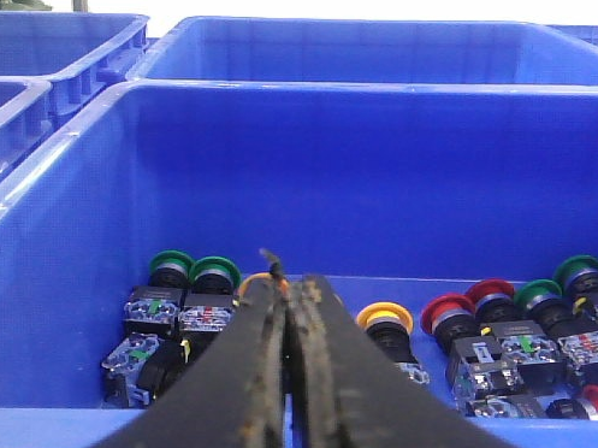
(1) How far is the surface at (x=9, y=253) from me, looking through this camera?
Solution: around 9.5 in
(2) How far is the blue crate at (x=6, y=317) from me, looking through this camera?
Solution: around 9.5 in
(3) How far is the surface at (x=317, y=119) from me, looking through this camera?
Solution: around 16.8 in
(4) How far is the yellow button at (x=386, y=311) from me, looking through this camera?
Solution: around 16.2 in
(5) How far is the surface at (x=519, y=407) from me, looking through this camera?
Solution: around 13.5 in
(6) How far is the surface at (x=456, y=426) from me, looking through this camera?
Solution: around 2.6 in
